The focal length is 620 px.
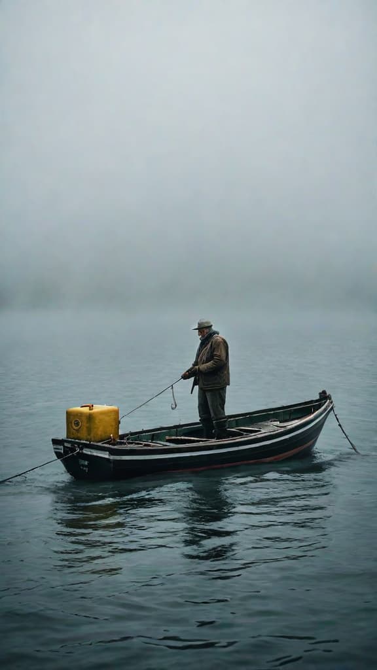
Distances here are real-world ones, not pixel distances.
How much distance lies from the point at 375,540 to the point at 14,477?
26.4 feet

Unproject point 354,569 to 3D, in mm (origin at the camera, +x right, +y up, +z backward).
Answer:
(2438, -3447, -9148)

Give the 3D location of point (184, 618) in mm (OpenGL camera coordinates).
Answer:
(-44, -3497, -7676)

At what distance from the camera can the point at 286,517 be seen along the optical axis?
11586 millimetres

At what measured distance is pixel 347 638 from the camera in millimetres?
7191

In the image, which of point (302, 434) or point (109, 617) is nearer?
point (109, 617)

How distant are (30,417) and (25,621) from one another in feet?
62.3

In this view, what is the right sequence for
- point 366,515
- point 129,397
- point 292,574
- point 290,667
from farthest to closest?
point 129,397 > point 366,515 > point 292,574 > point 290,667

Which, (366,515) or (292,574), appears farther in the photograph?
(366,515)

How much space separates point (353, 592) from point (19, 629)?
14.2 ft

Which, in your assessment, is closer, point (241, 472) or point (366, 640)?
point (366, 640)

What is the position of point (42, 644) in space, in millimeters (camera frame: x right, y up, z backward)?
(-1674, -3554, -7156)

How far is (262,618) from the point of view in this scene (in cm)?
768

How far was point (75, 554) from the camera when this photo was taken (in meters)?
9.76

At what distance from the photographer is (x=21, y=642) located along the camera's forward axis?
7.21 meters

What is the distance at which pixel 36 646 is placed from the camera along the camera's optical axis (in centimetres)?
711

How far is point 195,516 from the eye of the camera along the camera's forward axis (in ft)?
38.6

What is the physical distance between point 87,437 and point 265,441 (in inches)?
169

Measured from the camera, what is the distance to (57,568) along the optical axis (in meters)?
9.26

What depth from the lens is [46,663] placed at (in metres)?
6.77

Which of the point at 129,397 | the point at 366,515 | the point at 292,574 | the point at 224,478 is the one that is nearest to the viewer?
the point at 292,574

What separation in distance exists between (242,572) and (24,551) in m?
3.56

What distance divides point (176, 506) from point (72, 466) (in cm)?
260
